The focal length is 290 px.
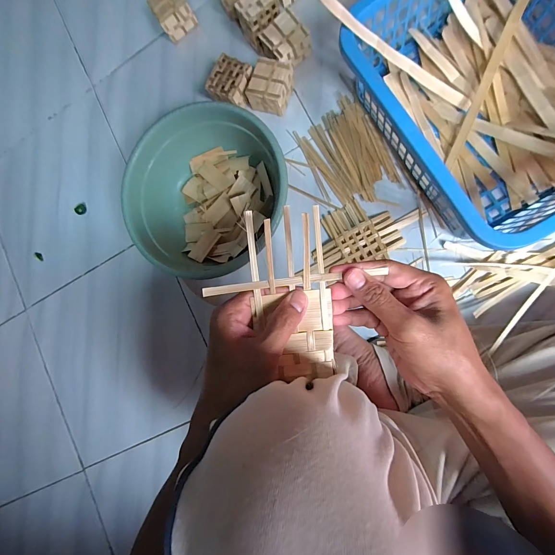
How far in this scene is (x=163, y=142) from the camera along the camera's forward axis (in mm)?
528

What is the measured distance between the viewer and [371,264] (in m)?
0.25

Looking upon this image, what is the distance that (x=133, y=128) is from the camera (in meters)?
0.64

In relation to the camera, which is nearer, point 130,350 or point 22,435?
point 130,350

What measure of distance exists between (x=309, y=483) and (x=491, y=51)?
25.54 inches

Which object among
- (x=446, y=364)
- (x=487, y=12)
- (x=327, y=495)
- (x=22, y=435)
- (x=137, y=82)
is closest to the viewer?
(x=327, y=495)

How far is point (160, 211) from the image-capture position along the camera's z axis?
1.881ft

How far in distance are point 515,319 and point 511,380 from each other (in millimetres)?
88

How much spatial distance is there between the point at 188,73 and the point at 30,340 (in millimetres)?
717

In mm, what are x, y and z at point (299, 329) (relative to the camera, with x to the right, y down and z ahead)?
(20, 47, 258)

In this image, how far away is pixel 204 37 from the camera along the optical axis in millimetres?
608

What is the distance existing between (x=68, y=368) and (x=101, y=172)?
1.513ft

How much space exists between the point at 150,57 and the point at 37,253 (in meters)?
0.52

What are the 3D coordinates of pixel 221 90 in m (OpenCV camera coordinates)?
(-0.106, -0.355, 0.544)

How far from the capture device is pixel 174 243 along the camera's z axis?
0.58 metres

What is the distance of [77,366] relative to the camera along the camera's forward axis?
2.193 ft

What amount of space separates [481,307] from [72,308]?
33.30 inches

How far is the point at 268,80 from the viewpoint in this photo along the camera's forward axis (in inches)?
20.62

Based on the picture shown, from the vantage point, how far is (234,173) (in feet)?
1.84

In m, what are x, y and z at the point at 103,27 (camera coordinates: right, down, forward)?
(-0.394, -0.566, 0.648)

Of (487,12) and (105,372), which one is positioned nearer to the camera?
(487,12)

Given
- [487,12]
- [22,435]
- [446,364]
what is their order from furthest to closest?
1. [22,435]
2. [487,12]
3. [446,364]
